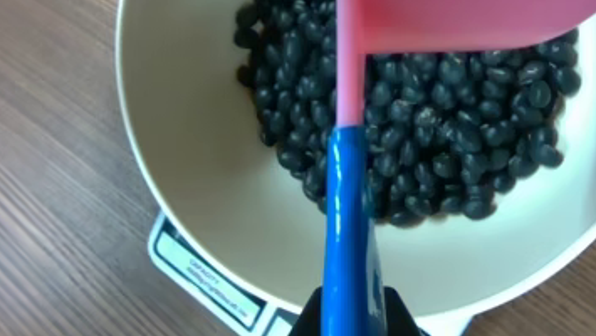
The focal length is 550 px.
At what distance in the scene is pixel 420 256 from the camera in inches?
7.41

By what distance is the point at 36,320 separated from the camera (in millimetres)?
355

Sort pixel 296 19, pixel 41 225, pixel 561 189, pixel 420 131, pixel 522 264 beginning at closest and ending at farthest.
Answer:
pixel 522 264
pixel 561 189
pixel 420 131
pixel 296 19
pixel 41 225

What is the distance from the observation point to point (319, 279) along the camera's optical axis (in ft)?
0.59

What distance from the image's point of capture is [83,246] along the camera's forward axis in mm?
336

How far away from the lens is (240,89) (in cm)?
22.6

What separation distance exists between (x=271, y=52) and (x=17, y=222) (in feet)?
0.74

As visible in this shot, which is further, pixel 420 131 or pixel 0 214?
pixel 0 214

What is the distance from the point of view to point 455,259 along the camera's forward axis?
177mm

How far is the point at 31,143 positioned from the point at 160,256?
124 mm

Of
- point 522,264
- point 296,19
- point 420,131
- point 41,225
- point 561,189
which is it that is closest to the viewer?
point 522,264

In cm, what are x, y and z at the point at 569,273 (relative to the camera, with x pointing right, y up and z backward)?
(11.6, -4.5, -22.5)

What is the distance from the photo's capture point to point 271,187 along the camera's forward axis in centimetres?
21.7

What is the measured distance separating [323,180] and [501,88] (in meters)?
0.07

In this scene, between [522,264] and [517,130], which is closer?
[522,264]

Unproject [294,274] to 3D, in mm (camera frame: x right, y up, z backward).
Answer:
(0, -34, -181)

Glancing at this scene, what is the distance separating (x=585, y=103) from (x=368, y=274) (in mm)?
143

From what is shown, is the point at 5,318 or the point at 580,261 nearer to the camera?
the point at 580,261

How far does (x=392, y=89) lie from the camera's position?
0.19m

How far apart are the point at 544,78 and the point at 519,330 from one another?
0.380ft

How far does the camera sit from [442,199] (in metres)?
0.20

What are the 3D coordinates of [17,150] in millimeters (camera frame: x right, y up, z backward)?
(-170, 12, -354)

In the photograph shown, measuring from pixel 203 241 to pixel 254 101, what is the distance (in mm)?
70
